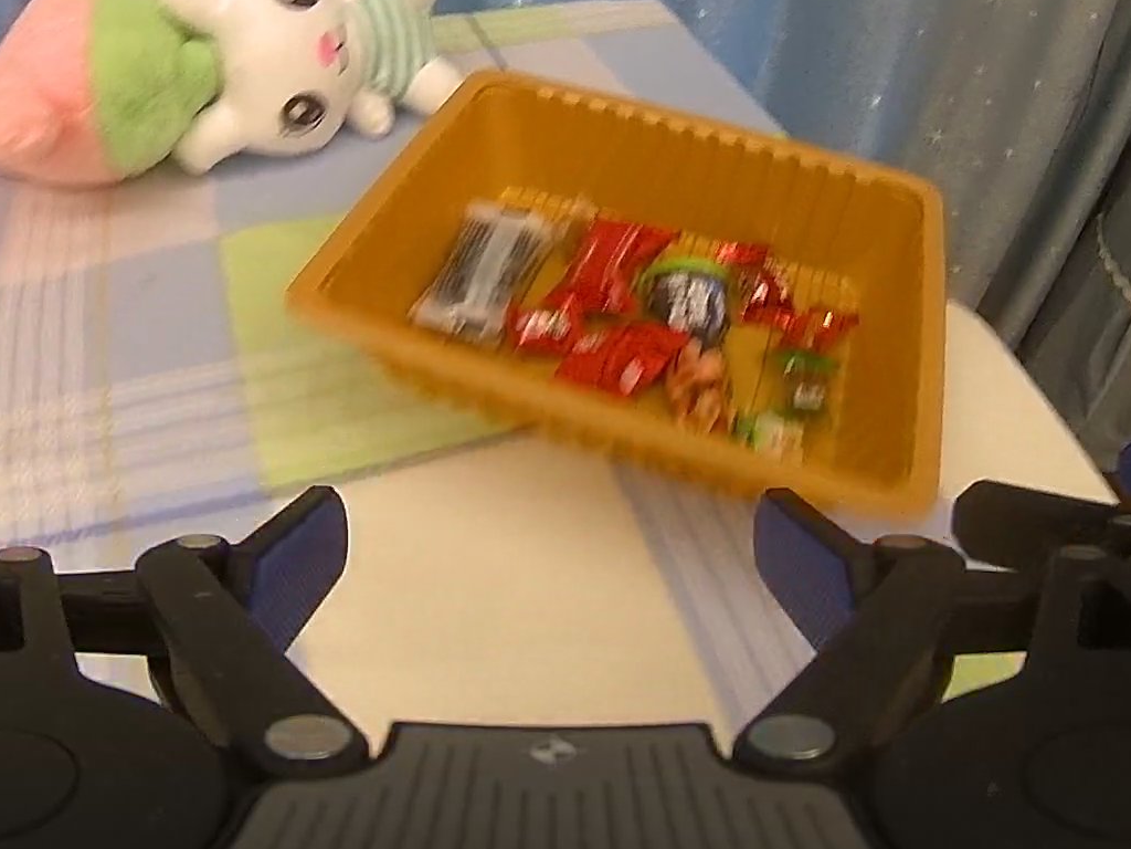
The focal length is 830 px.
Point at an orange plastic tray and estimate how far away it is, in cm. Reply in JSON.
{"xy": [851, 232], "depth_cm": 43.6}
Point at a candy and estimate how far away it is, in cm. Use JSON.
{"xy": [501, 247], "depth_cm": 42.2}
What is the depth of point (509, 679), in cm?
29.3
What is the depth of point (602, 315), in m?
0.411
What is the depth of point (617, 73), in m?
0.606
